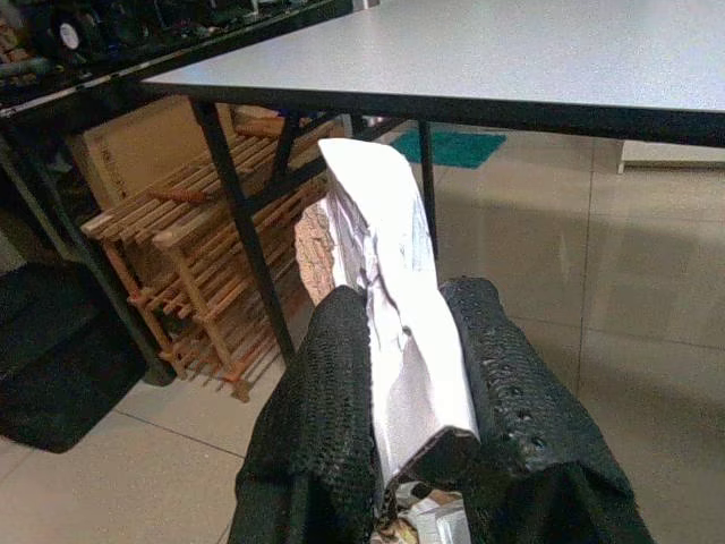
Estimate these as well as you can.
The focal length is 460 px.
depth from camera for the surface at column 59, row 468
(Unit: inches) Roughly 37.1 in.
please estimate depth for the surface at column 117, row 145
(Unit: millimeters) Roughly 969 mm.
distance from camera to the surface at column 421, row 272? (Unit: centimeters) Roughly 8.8 cm.
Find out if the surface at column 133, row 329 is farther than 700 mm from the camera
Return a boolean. True
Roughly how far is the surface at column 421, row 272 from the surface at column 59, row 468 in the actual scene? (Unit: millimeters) Roughly 1142 mm.
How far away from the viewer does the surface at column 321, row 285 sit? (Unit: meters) Roughly 0.126 m.
